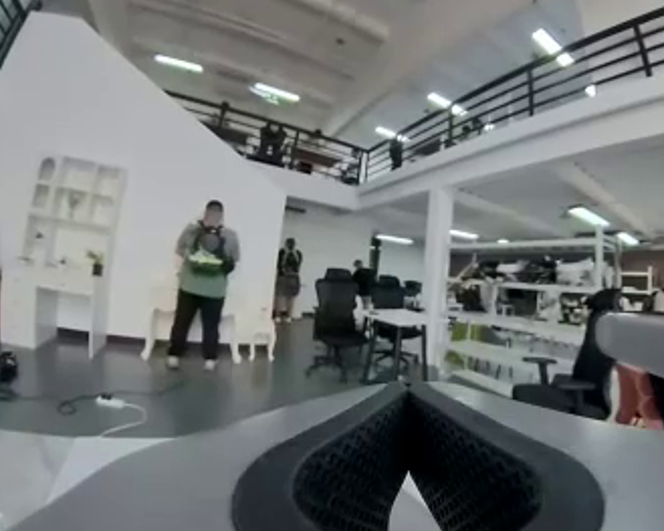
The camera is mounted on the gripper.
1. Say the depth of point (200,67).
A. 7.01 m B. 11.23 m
A
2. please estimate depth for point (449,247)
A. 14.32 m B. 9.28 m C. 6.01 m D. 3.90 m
D
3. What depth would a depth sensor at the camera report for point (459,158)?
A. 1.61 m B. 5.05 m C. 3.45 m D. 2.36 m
C
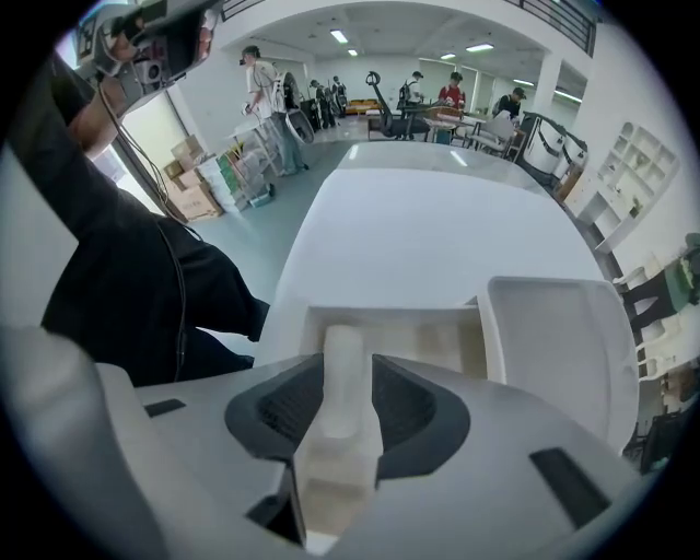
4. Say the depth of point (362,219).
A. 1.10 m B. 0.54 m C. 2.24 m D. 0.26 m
D
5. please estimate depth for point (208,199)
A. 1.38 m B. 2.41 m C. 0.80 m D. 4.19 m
A
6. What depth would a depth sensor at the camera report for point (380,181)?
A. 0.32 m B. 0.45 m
A
